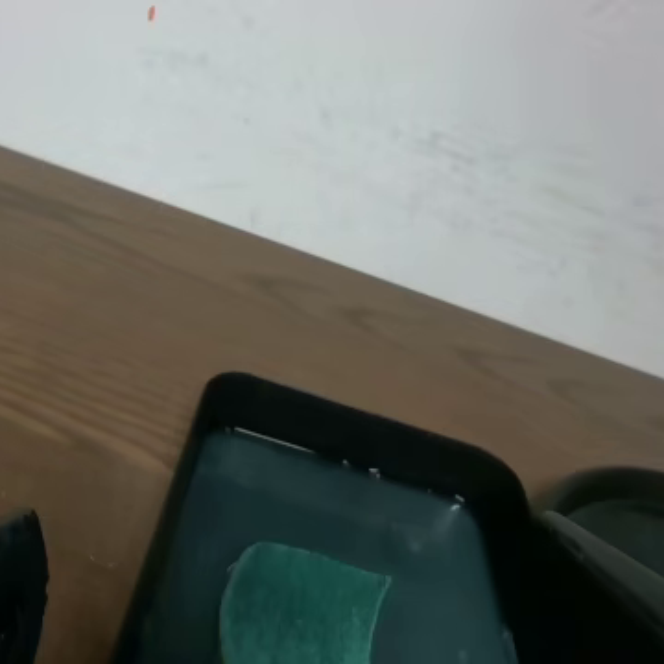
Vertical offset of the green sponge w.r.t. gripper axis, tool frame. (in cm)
down by 13.5 cm
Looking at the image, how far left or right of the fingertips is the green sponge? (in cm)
right by 0.6 cm
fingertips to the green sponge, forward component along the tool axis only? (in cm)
9.6 cm
